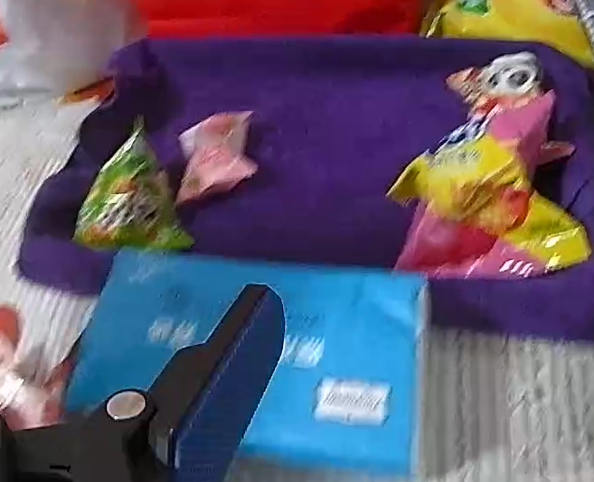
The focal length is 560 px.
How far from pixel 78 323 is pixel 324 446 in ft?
0.626

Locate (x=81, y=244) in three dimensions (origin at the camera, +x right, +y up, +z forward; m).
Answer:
(-0.130, -0.006, 0.316)

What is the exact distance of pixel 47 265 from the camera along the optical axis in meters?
0.327

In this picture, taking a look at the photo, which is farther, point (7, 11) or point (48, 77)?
point (48, 77)

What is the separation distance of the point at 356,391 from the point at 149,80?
1.007ft

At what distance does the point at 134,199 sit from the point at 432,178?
0.572 feet

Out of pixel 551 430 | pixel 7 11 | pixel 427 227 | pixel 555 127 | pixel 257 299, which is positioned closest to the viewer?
pixel 257 299

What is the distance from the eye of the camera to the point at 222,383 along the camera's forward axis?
0.299 ft

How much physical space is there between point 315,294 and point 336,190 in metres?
0.122

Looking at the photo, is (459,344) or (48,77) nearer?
(459,344)

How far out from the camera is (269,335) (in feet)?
0.365

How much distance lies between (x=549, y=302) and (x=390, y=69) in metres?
0.219

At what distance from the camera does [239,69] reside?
0.421 metres

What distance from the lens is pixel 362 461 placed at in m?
0.198

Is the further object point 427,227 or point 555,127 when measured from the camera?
point 555,127

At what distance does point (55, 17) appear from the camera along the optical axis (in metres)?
0.407

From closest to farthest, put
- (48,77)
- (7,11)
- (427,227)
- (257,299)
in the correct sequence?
(257,299), (427,227), (7,11), (48,77)

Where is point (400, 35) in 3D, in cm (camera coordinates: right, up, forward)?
(7.1, 14.9, 37.9)

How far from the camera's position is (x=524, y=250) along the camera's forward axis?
257 mm

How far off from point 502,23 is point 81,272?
33.5cm

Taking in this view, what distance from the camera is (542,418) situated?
0.783ft

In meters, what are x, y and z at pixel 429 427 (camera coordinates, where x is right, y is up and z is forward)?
(0.058, -0.090, 0.251)

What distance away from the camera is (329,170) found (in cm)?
35.7
